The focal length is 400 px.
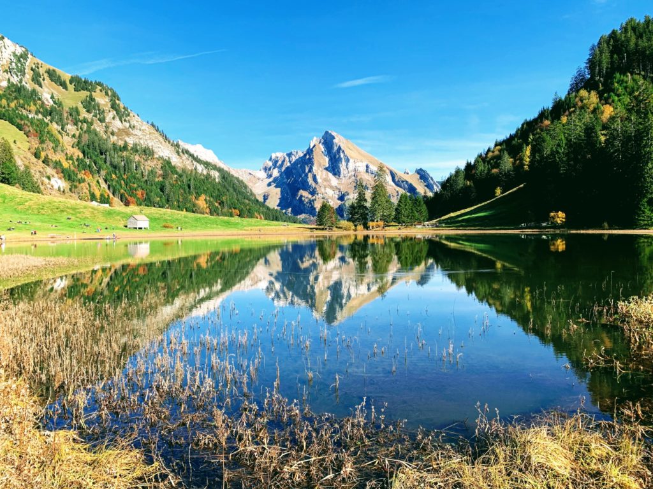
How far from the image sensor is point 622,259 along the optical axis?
4772 cm

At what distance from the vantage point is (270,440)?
1106cm

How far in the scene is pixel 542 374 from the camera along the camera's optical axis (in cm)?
1577

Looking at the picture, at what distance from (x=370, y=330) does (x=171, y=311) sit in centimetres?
1447

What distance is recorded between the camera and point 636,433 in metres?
10.4

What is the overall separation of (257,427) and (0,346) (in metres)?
13.4

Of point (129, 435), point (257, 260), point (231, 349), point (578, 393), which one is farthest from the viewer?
point (257, 260)

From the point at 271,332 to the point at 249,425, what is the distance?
11541mm

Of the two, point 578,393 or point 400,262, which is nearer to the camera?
point 578,393

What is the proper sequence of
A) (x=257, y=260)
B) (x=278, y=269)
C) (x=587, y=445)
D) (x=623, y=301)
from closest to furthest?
(x=587, y=445)
(x=623, y=301)
(x=278, y=269)
(x=257, y=260)

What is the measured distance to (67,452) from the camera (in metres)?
9.16

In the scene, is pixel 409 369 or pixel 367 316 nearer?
pixel 409 369

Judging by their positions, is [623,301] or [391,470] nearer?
[391,470]

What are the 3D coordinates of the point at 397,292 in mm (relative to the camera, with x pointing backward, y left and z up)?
(-35031, -6152, -4165)

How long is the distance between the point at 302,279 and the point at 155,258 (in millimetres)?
34000

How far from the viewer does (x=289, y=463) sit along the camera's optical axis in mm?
9672

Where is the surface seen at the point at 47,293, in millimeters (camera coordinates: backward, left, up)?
(-33438, 23039, -4029)

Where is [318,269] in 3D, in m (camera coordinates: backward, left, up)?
(-52.50, 1.03, -3.27)

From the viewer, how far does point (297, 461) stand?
957cm

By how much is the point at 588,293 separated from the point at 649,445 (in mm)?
24065

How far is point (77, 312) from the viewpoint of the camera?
25906 mm

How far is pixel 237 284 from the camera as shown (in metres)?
41.0

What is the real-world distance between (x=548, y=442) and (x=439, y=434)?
2937mm
